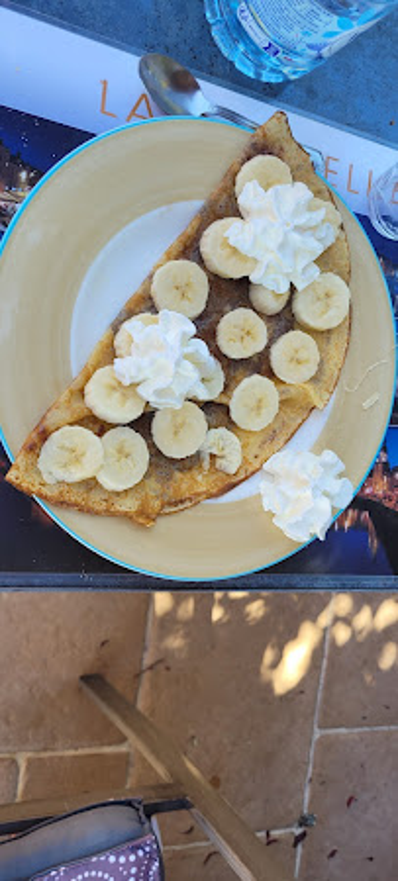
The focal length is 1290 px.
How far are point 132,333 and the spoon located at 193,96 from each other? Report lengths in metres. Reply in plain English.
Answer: The spoon located at 193,96 lies at a distance from point 132,333 of about 0.156 m.
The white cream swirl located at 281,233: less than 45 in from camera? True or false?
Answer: true
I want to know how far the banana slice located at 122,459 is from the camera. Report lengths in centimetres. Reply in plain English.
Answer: The camera sees the banana slice located at 122,459 at a depth of 77.8 cm.
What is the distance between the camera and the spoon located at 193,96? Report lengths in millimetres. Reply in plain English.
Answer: Looking through the camera, the spoon located at 193,96 is about 799 mm away.
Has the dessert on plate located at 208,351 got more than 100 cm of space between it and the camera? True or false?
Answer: false
